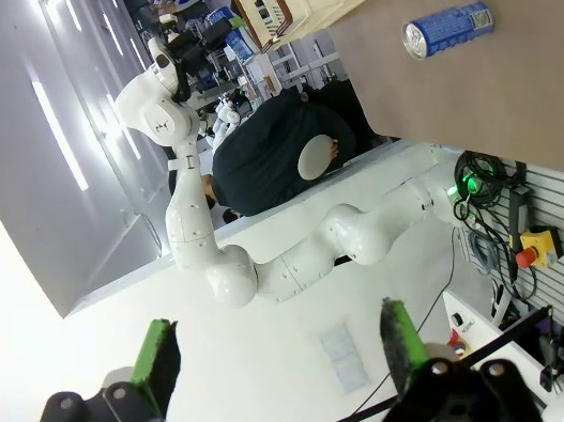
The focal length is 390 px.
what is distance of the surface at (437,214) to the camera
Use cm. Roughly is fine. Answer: 95 centimetres
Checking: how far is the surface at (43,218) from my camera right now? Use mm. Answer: 2186 millimetres
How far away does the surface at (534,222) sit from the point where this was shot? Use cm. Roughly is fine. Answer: 74 centimetres
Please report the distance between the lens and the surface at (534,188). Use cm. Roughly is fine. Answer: 71 centimetres
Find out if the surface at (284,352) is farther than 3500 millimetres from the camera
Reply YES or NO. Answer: NO
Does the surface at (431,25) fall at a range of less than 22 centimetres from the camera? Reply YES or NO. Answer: NO
